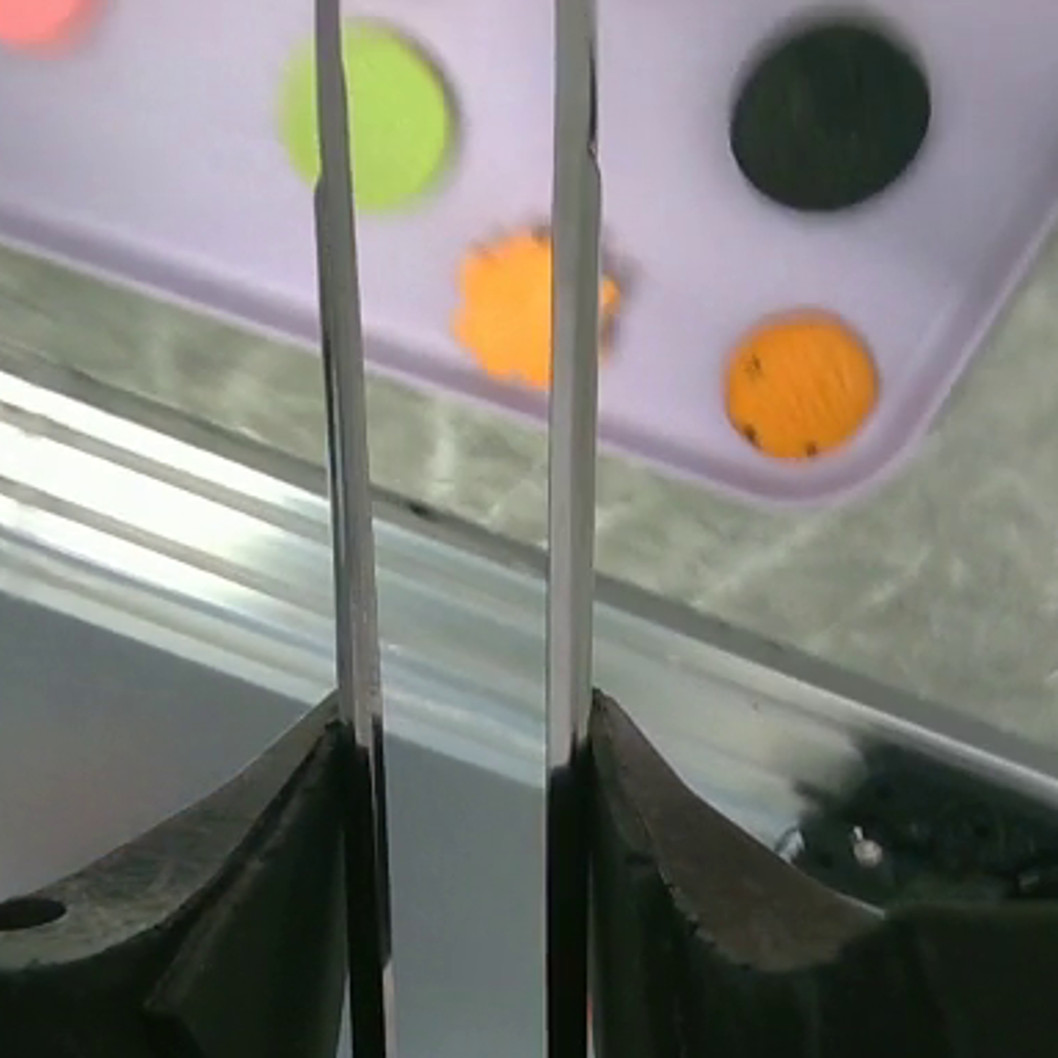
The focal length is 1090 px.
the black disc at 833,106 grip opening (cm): 4.4
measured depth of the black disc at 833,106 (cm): 25.2
